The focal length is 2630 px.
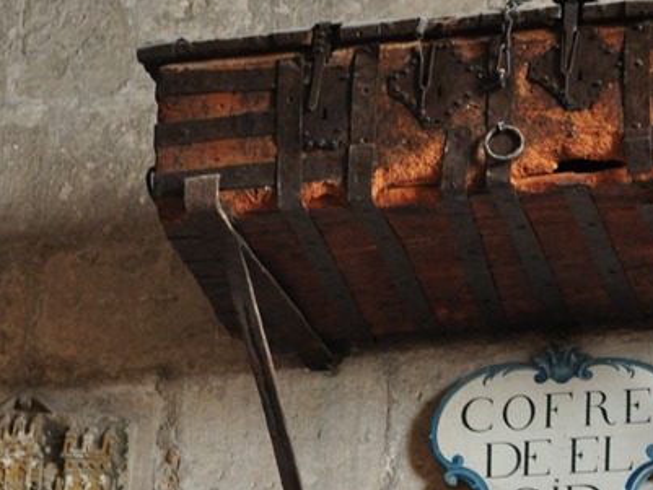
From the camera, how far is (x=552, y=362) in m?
3.93

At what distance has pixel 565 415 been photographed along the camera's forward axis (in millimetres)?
3880

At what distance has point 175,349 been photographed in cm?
418

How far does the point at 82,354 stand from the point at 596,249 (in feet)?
3.02

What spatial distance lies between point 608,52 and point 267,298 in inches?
25.1

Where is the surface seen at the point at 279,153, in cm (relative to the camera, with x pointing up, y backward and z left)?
(13, -368, 7)

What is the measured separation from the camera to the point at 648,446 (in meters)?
3.83

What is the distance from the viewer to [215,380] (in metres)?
4.13

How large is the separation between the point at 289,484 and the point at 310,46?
2.08 feet

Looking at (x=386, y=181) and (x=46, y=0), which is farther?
(x=46, y=0)

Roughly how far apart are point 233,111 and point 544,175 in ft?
1.51

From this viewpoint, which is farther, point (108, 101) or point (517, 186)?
point (108, 101)

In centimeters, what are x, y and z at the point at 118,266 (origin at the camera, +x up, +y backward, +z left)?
(-3, -429, 34)

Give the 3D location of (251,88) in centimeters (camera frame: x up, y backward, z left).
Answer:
(22, -374, 11)

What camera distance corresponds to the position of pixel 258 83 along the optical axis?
12.3ft

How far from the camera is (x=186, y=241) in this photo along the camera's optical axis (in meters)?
3.74

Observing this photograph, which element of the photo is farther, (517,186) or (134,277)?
(134,277)

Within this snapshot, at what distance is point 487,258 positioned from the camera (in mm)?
3798

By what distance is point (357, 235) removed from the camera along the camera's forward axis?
3737 millimetres

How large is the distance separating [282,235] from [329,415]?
40cm

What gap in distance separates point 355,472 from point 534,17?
759 mm
